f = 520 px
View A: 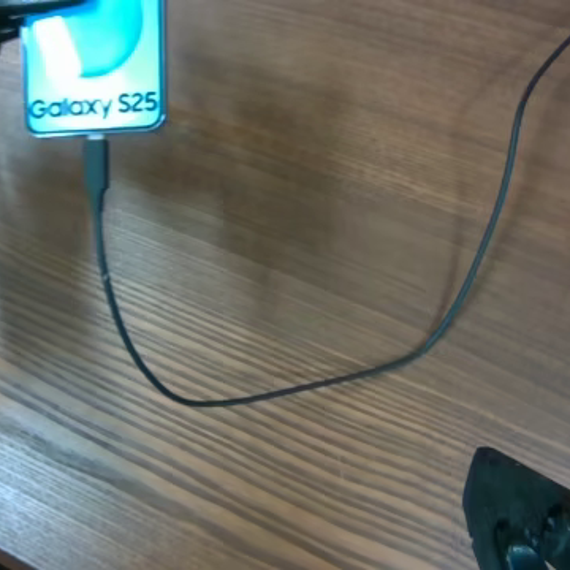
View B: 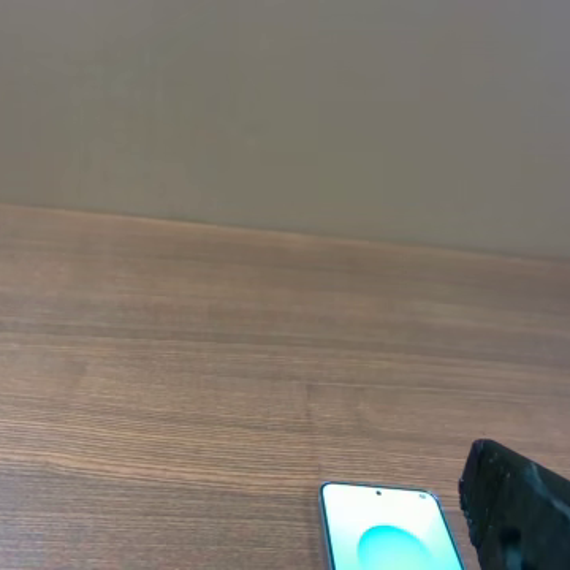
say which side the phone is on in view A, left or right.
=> Left.
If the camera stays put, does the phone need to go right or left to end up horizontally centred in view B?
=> Left.
